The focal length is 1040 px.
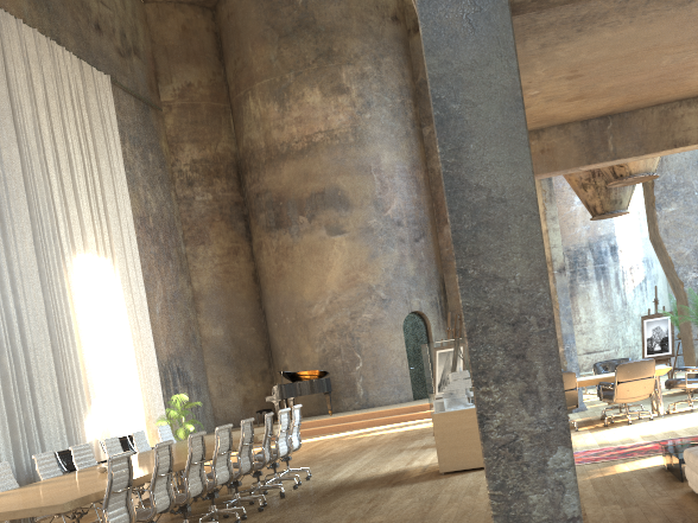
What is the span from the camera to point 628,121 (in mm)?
12781

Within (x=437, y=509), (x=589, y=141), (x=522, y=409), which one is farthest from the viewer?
(x=589, y=141)

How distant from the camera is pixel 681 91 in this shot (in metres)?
12.2

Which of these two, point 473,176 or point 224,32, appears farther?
point 224,32

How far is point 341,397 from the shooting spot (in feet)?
87.5

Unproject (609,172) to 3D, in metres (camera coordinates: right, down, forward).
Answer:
(4.15, -1.38, 17.27)

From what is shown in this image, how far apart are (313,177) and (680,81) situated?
1614 cm

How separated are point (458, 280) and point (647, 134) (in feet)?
26.7

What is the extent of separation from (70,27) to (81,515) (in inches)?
587

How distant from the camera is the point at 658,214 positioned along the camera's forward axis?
1891 centimetres

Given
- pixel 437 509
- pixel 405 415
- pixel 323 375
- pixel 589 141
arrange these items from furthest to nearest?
pixel 323 375 → pixel 405 415 → pixel 589 141 → pixel 437 509

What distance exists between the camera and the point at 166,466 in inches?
347

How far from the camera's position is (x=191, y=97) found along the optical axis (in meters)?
28.6

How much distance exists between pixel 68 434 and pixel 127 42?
38.0 feet

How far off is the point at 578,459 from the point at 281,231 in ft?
55.9

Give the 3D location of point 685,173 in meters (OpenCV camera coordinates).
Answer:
(5.86, -1.48, 18.88)

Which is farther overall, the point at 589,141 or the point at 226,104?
the point at 226,104

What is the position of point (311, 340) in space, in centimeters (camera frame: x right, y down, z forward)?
(-97, 204, 2708)

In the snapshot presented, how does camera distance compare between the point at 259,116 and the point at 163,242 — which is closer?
the point at 163,242

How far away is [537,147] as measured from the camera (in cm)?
1294

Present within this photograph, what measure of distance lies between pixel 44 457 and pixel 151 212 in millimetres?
15571

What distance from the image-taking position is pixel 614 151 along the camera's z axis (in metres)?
12.8

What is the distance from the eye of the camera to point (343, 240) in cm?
2696
